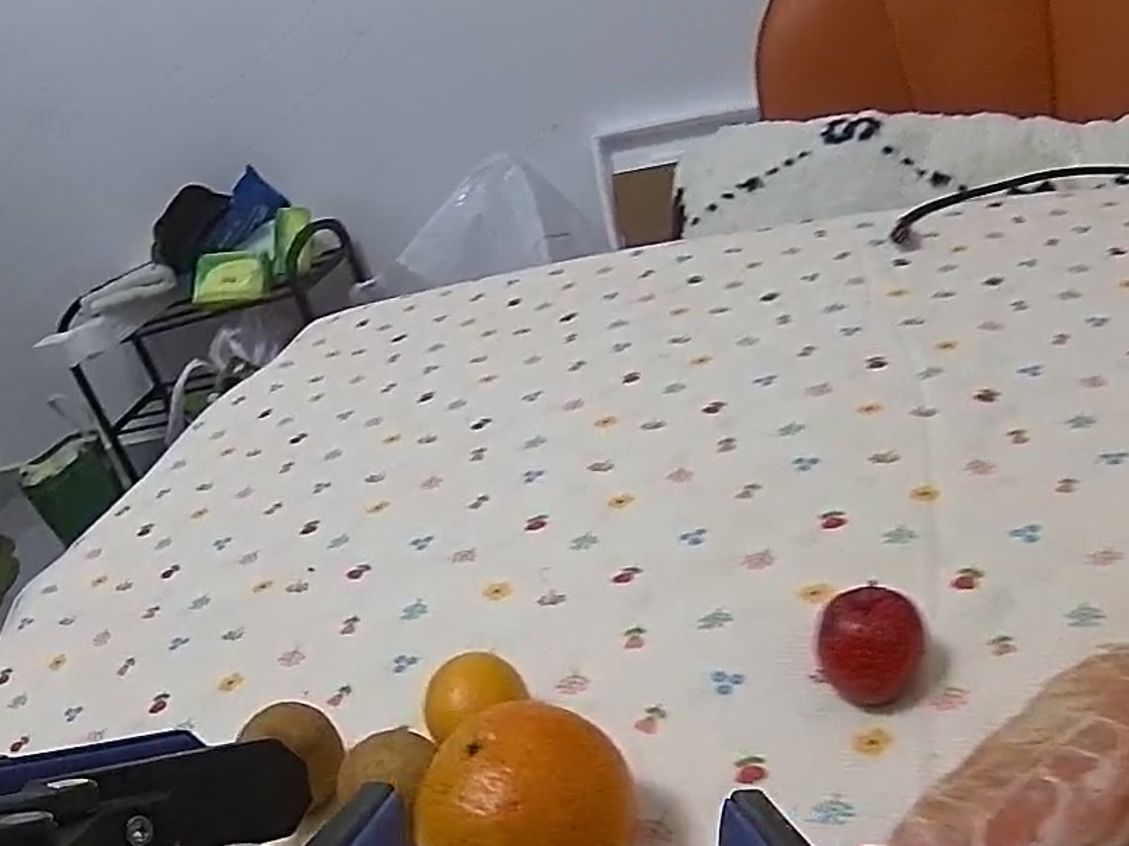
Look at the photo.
Input: Suppose the robot picks up the orange fruit at <526, 810>, then the dark red fruit at <874, 627>. Which way does its hand move between the picks, right or left?
Output: right
Input: Facing the same way as the lens, would the dark red fruit at <874, 627> be off to your left or right?
Output: right
